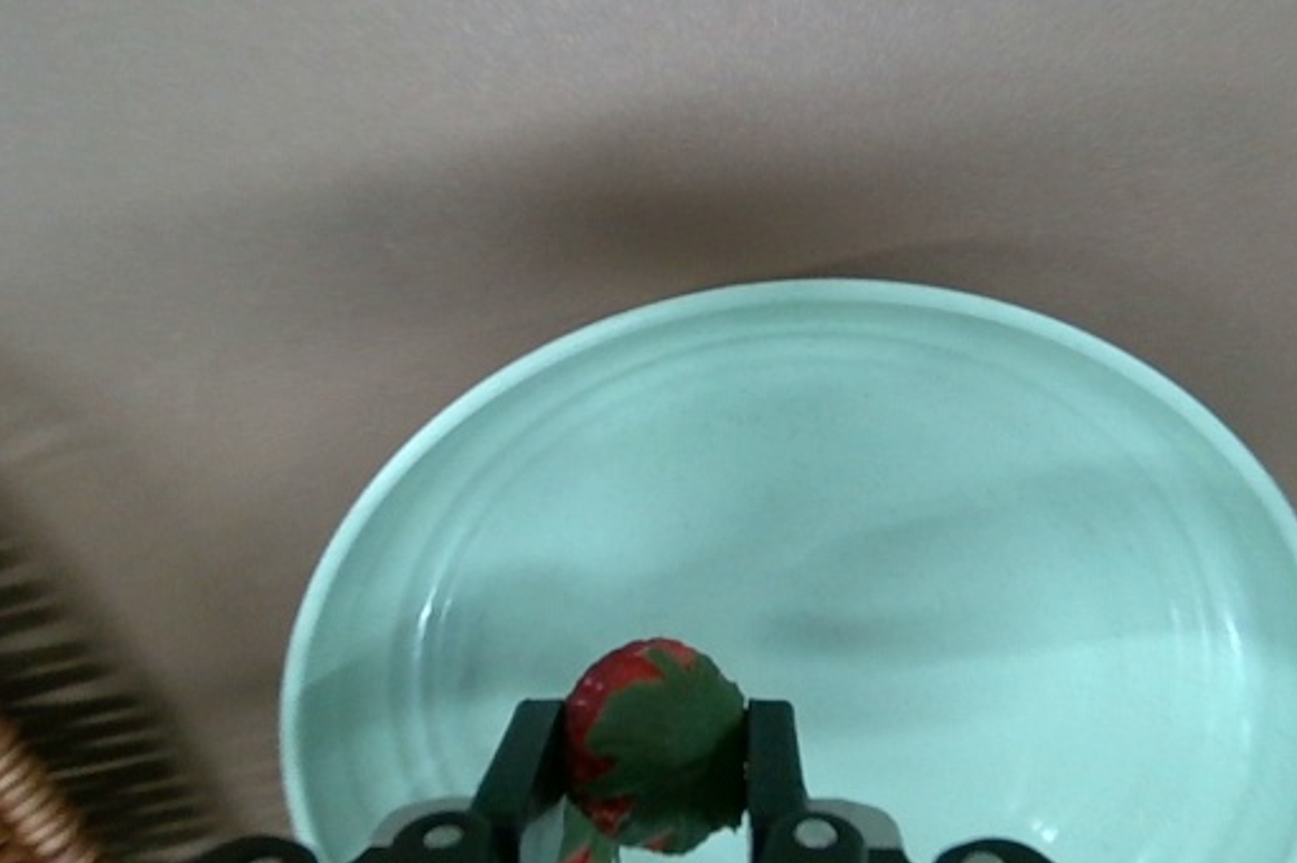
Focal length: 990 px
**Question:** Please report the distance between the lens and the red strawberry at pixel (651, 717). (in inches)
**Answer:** approx. 5.7 in

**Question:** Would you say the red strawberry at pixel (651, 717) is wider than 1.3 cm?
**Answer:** yep

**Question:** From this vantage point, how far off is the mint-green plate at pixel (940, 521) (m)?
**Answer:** approx. 0.189 m

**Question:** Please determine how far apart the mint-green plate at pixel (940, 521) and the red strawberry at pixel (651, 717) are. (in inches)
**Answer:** approx. 2.9 in

